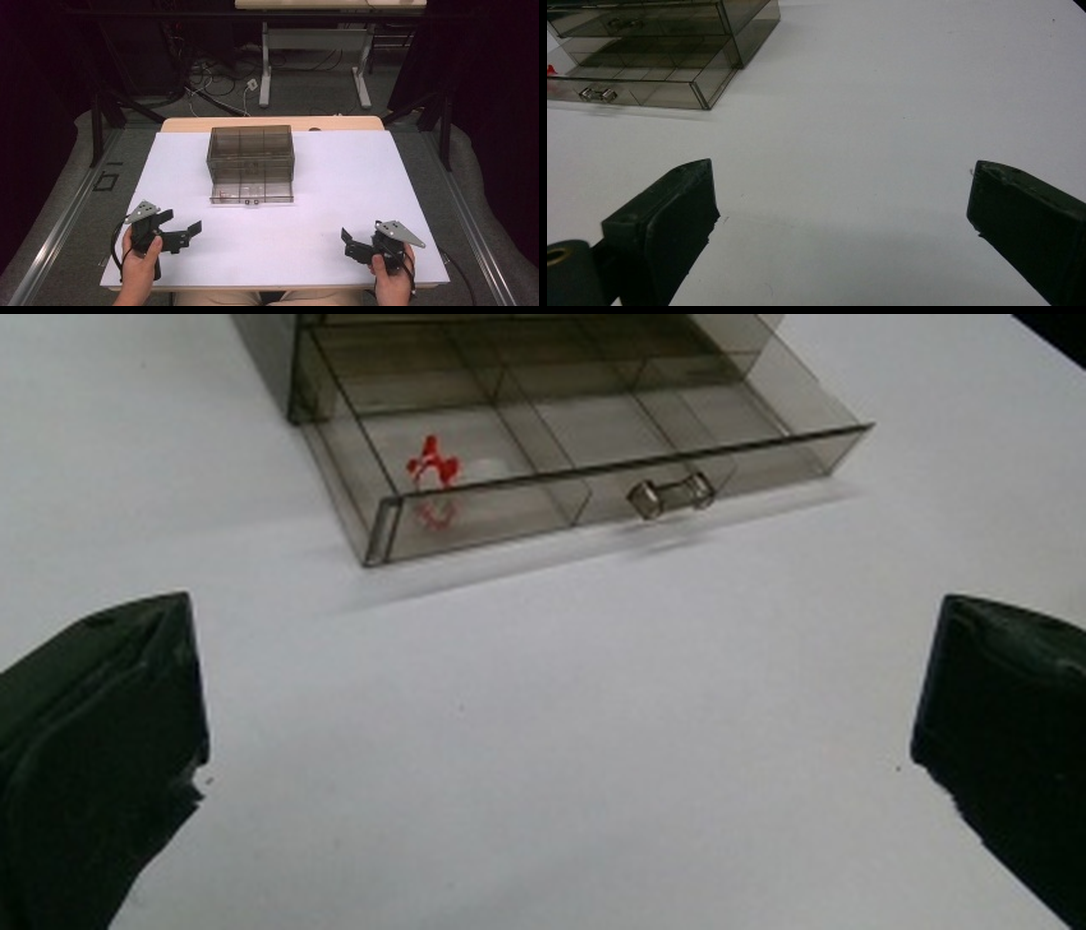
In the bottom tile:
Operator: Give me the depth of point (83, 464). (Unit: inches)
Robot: Its depth is about 8.3 in.
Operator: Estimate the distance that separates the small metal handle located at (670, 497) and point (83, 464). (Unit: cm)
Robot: Around 19.3 cm, point to point.
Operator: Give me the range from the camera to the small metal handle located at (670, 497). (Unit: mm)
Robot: Close to 271 mm.
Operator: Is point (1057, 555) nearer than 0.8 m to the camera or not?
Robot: yes
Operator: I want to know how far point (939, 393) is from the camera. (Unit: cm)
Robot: Estimated at 43.8 cm.
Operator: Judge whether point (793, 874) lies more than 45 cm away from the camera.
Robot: no
